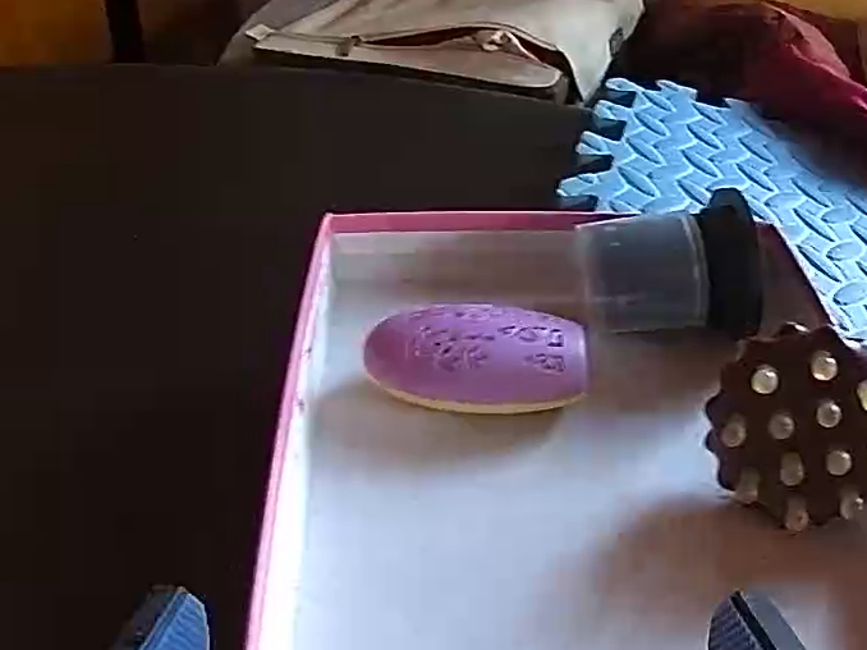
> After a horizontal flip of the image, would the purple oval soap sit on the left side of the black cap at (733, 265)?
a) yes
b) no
b
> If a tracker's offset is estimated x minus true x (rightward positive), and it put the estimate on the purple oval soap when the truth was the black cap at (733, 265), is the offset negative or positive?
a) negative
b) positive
a
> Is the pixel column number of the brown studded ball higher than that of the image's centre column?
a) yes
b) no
a
